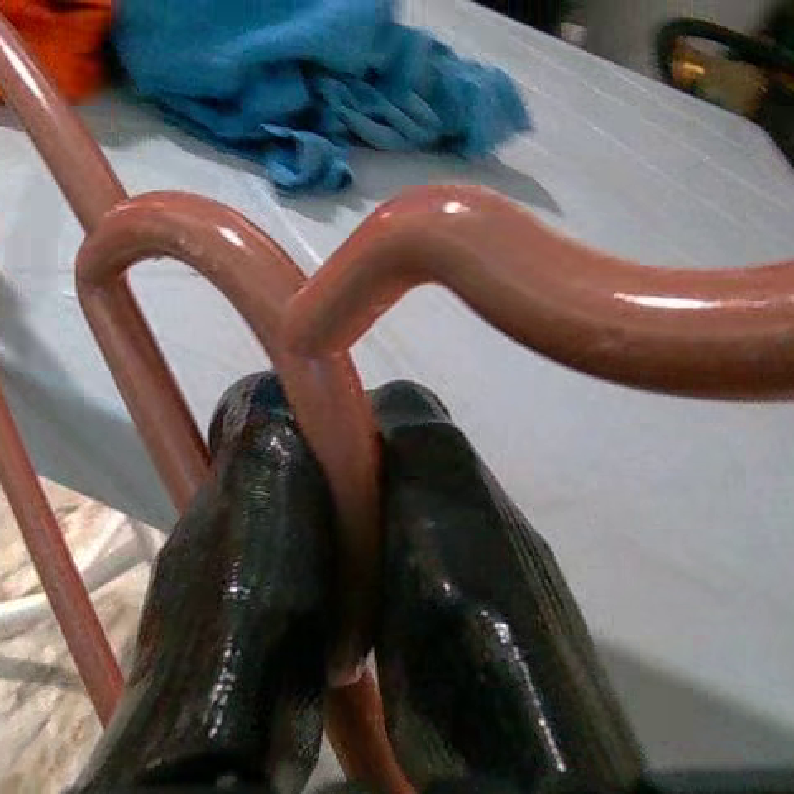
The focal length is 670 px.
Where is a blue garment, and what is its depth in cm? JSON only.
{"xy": [280, 81], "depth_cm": 28.8}
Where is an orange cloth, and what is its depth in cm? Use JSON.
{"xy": [63, 32], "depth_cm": 27.2}
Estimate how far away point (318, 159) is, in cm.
27.9
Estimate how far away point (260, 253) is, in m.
0.07
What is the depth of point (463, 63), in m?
0.34
